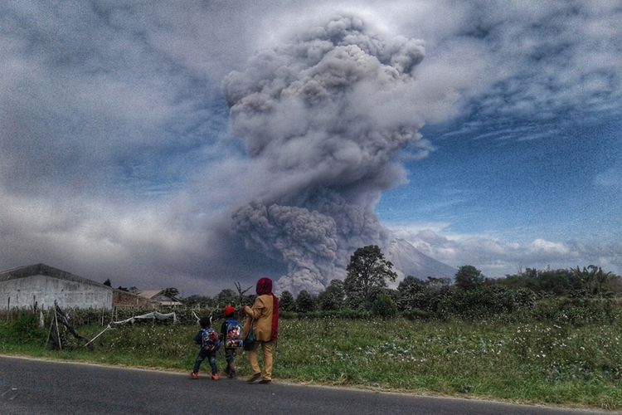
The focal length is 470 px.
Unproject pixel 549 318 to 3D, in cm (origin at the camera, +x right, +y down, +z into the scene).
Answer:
(1423, 661, 2809)

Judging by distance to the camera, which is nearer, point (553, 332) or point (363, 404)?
point (363, 404)

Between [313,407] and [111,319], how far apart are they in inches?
858

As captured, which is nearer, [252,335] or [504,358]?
[252,335]

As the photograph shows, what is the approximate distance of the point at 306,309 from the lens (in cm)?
4541

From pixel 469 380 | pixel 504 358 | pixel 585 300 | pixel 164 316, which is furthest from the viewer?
pixel 585 300

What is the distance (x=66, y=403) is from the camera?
22.9 ft

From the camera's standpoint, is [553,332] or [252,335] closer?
[252,335]

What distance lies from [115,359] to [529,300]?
109 feet

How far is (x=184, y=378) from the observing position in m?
9.24

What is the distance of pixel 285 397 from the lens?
23.9 feet

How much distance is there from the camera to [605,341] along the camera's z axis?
1298cm

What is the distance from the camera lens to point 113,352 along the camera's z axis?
47.3 ft

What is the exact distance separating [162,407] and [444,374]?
535cm

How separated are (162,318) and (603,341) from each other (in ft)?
52.5

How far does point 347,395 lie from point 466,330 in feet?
49.4

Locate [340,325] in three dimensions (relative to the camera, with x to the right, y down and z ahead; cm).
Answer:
(147, 588, 2342)

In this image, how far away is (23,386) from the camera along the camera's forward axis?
8.45m

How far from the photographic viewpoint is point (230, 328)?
31.6 ft

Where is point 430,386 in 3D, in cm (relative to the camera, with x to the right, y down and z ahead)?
(207, 309, 814)

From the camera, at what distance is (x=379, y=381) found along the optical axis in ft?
28.4

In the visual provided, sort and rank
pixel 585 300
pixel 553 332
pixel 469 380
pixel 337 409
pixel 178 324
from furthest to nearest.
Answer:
pixel 585 300 → pixel 178 324 → pixel 553 332 → pixel 469 380 → pixel 337 409

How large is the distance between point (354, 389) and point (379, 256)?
216 feet
